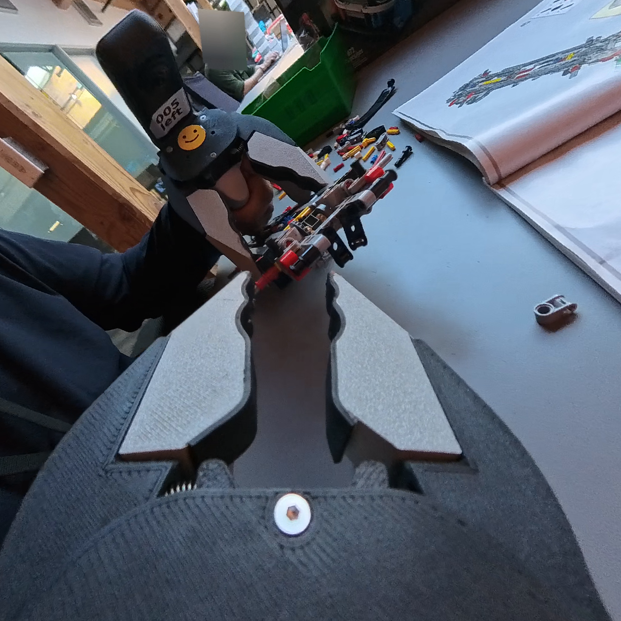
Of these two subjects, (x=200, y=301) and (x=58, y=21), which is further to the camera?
(x=58, y=21)

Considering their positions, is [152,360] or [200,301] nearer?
[152,360]

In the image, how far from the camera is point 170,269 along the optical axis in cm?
40.6

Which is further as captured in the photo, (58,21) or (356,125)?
(58,21)

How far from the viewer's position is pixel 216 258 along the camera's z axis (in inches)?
16.22

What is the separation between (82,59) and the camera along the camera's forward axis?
3.735 m

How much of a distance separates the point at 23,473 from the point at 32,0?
5686 millimetres

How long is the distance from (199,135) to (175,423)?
0.262m

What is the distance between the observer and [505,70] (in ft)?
0.967

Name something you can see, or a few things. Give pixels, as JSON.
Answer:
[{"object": "red axle pin", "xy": [274, 275]}]

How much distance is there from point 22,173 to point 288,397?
1.053 m

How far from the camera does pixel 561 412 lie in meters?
0.131

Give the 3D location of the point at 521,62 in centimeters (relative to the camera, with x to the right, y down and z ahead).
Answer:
(19.1, -22.6, 28.7)

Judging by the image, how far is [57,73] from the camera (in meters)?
3.469

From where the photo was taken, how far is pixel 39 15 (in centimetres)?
326.4

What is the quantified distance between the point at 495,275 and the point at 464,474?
154 mm

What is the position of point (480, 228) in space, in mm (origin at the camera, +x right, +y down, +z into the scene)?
(113, -55, 212)

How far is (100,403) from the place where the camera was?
70 mm
